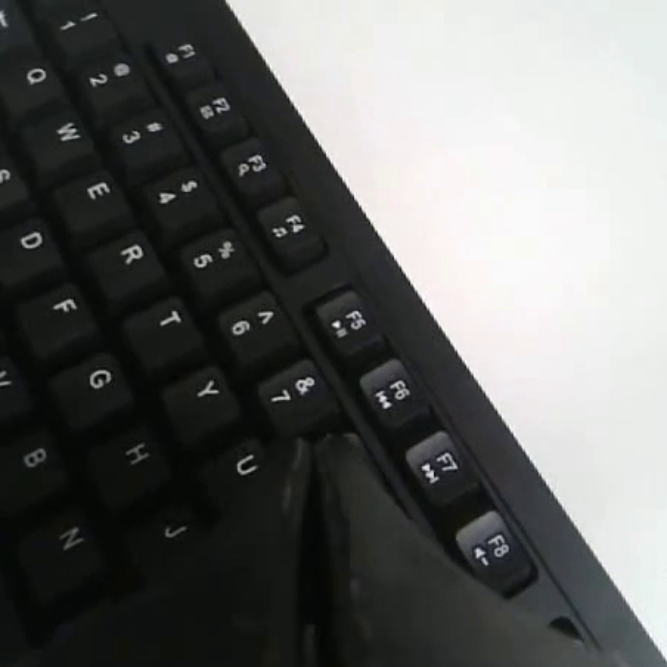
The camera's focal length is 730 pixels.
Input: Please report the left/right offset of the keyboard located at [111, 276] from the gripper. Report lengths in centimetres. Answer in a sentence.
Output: The arm's lateral step to align the jaws with the keyboard located at [111, 276] is 4.4 centimetres left.
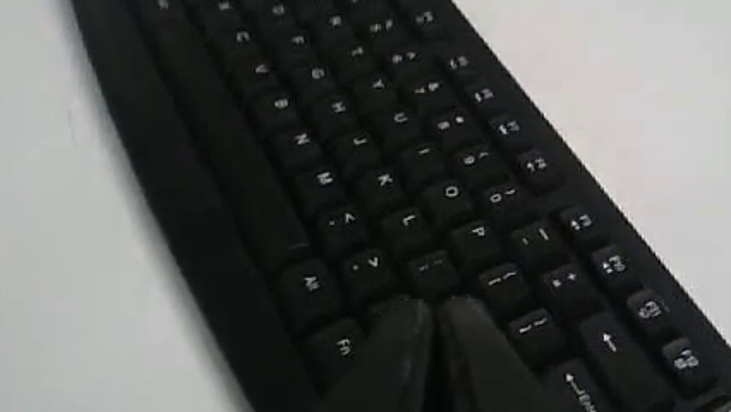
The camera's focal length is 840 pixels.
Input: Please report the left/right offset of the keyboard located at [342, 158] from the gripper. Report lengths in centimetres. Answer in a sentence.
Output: The arm's lateral step to align the jaws with the keyboard located at [342, 158] is 2.8 centimetres left.
